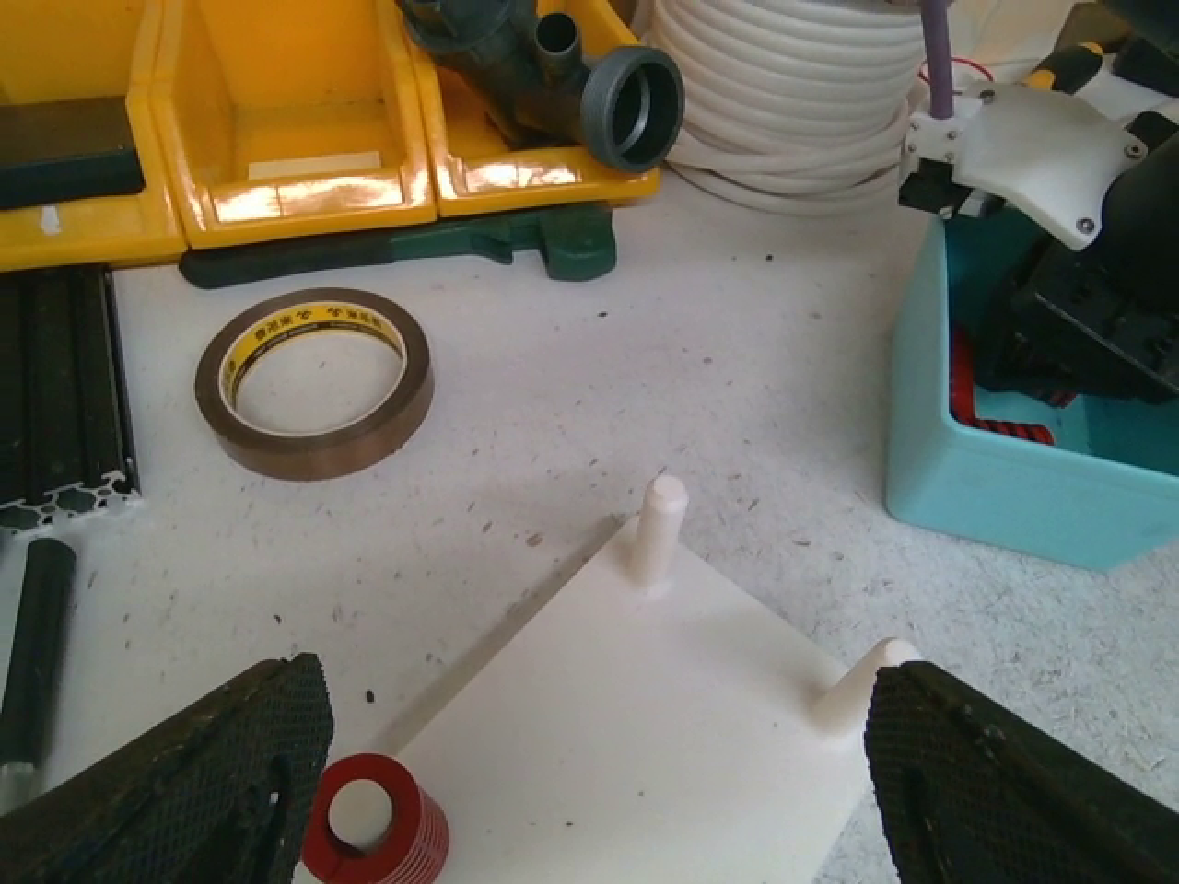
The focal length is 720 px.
gripper aperture needed for the brown tape roll at (354, 446)? Tell me briefly.
About 9.6 centimeters, judging by the image.
I want to know how far the brown tape roll at (354, 446) is from the camera. Tell me briefly.
It's roughly 29.3 centimeters from the lens.
